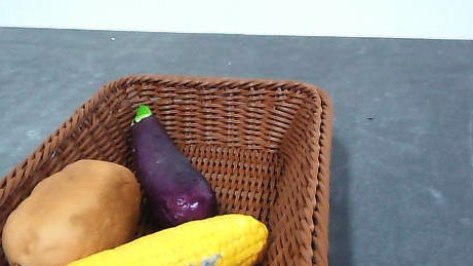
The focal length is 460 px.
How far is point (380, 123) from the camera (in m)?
0.460
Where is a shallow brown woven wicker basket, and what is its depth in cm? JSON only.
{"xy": [257, 136], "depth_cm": 40.5}
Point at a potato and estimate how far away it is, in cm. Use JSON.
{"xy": [81, 213], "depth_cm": 24.6}
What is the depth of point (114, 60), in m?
0.637
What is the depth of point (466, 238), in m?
0.320
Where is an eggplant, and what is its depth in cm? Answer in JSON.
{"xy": [180, 193], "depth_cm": 28.2}
